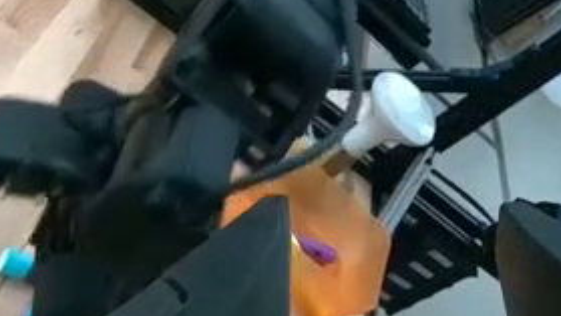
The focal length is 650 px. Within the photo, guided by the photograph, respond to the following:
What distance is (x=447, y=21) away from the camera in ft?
12.15

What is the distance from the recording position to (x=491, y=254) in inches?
37.47

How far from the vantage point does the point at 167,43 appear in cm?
76.0

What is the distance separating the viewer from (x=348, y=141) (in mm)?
758

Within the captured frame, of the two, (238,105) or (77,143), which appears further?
(77,143)

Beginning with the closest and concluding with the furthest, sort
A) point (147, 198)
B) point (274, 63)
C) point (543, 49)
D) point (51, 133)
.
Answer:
point (147, 198)
point (274, 63)
point (51, 133)
point (543, 49)

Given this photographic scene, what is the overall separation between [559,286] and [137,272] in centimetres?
26.3

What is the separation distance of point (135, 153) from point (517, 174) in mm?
3247

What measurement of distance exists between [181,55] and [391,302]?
2.605 feet

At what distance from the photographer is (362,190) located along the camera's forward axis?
852 mm

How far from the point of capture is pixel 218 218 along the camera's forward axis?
307 millimetres

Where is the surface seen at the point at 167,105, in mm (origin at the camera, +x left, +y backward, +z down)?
(56, -332, -27)

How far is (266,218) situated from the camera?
0.10 meters

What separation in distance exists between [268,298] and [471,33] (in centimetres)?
403.2

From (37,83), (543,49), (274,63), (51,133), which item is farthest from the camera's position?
(543,49)

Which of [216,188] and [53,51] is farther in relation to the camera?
[53,51]

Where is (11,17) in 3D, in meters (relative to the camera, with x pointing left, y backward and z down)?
(0.252, -0.629, -0.133)

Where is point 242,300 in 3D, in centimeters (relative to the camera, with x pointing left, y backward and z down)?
(0.4, -7.2, 1.5)

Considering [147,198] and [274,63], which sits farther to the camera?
[274,63]

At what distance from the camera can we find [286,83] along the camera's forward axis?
0.33m

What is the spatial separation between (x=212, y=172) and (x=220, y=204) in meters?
0.01

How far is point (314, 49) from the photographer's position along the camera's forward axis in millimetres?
325

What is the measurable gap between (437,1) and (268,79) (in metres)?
3.69
